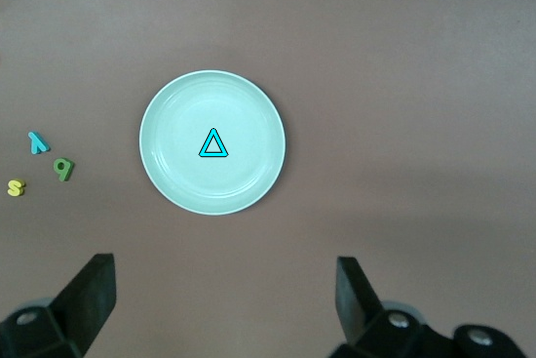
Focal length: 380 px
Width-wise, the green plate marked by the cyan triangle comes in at 20.0 cm.
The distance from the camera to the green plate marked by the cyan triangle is 53.0 cm.
